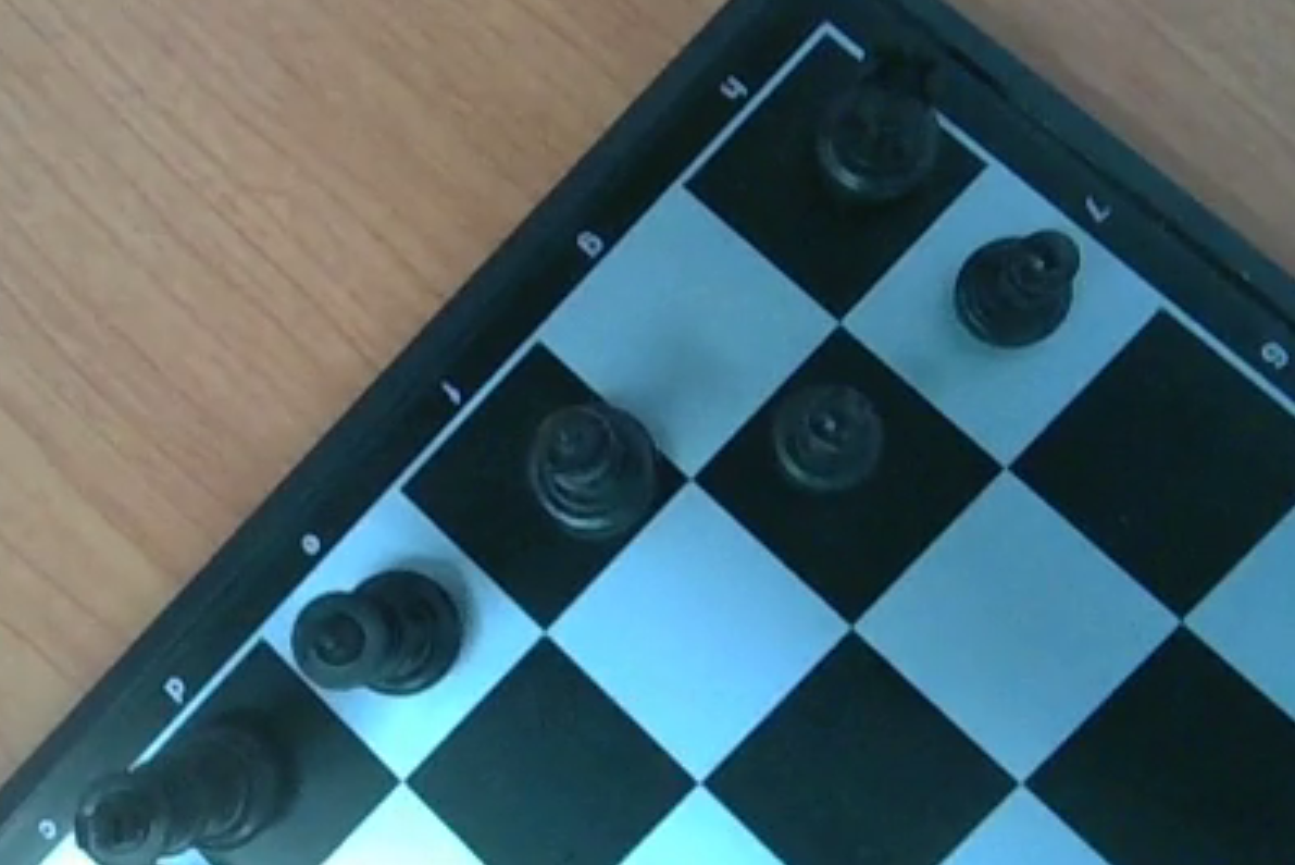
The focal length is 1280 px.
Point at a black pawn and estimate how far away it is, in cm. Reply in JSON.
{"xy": [1012, 292], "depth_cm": 17.3}
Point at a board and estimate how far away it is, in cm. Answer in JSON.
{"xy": [1035, 794], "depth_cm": 17.8}
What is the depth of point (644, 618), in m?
0.190
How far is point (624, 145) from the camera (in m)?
0.197
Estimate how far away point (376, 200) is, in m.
0.220
